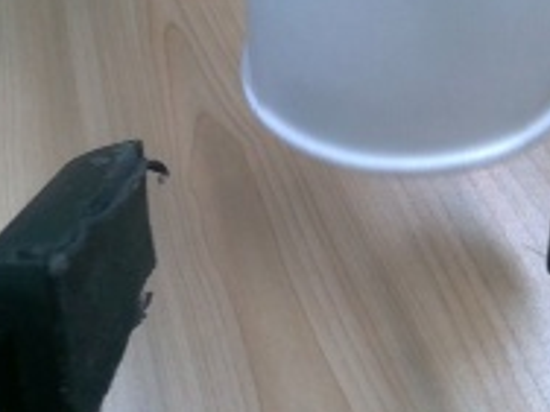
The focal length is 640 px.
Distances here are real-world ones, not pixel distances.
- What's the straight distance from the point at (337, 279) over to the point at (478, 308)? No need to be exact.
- approximately 42 millimeters
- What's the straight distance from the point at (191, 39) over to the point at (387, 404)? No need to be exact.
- approximately 171 millimeters
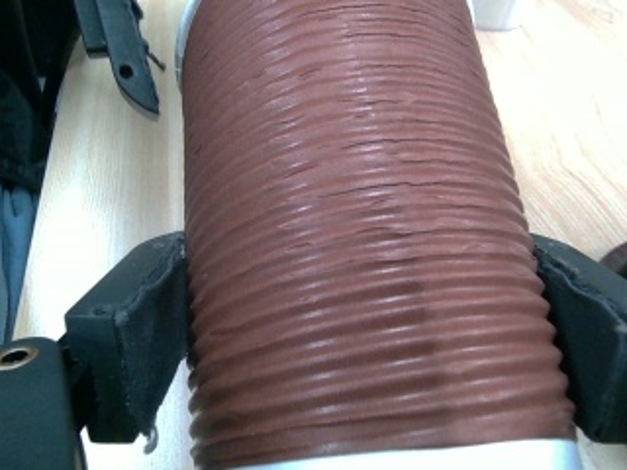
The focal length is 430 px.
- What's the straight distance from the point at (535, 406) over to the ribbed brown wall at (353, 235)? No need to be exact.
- approximately 36 millimeters
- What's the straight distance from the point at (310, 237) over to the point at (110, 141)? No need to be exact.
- approximately 261 millimeters
